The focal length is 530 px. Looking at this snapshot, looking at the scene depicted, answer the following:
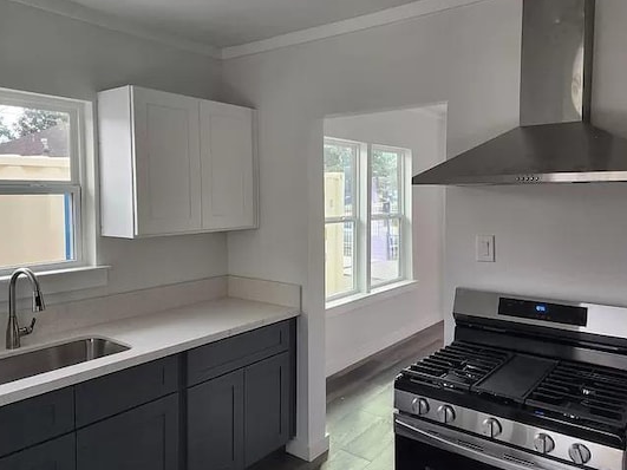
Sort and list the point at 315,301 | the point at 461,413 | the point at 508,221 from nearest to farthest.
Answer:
the point at 461,413 < the point at 508,221 < the point at 315,301

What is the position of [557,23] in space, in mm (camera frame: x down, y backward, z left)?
(-828, -2068, -954)

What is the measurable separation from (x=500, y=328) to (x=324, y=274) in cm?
112

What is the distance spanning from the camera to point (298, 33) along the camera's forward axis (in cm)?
296

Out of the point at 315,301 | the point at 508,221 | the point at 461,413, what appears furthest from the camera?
the point at 315,301

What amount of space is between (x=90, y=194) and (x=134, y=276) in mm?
506

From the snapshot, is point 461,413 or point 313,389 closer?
point 461,413

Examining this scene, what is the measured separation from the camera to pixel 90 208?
8.96 ft

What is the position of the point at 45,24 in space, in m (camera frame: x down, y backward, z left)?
(-0.99, -2.46, 1.26)

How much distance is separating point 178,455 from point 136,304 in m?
0.86

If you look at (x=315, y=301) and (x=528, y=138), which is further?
(x=315, y=301)

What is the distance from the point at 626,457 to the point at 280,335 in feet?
5.90

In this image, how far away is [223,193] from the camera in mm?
3015

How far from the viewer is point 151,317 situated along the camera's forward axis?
289 cm

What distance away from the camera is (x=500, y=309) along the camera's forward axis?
234 centimetres

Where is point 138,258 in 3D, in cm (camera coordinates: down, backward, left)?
(13, -293, 97)

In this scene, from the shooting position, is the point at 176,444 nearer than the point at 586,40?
No

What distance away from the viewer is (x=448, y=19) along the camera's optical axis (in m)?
2.46

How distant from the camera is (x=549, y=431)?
1.66 m

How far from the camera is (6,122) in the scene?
2.46 meters

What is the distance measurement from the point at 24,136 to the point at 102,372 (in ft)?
4.07

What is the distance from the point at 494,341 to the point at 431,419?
62 cm

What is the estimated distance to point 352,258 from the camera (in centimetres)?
478
